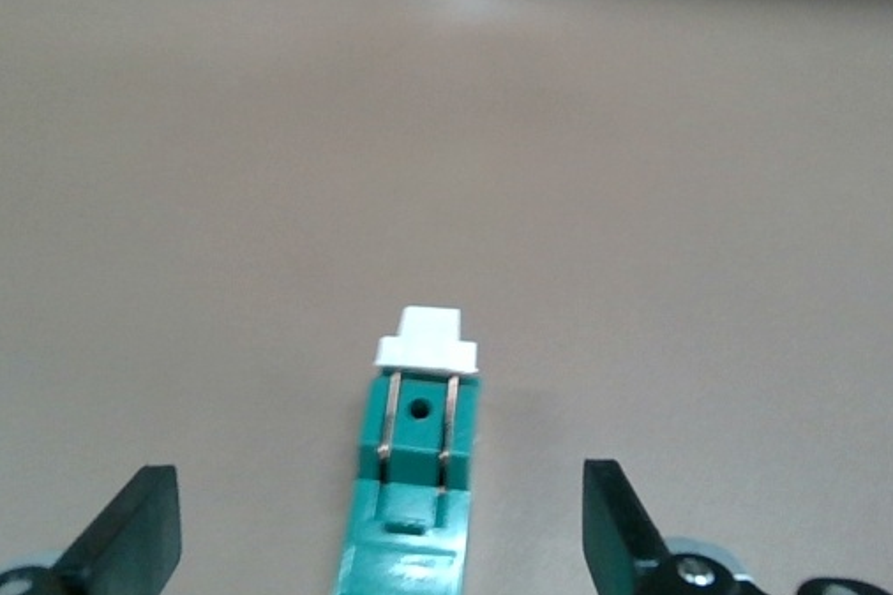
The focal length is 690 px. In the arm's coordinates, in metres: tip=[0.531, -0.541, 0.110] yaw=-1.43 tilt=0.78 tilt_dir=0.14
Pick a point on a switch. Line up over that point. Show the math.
Switch: at (413, 495)
Spot straight below the gripper: (398, 559)
Gap right in the image ~ 0.005 m
Gap up in the image ~ 0.021 m
Image right, in the arm's axes = (cos(yaw), sin(yaw)) = (cos(-1.43), sin(-1.43)) = (0.140, -0.990)
Image up, in the arm's axes = (-sin(yaw), cos(yaw)) = (0.990, 0.140)
Move = gap right * image right + gap up * image up = 0.005 * (0.140, -0.990) + 0.021 * (0.990, 0.140) = (0.021, -0.002) m
Target = tip + move = (0.531, -0.541) + (0.021, -0.002) = (0.552, -0.543) m
Distance to move = sqrt(0.021**2 + (-0.002)**2) = 0.021 m
Already lined up (within 0.02 m)? 0.021 >= 0.02, so no
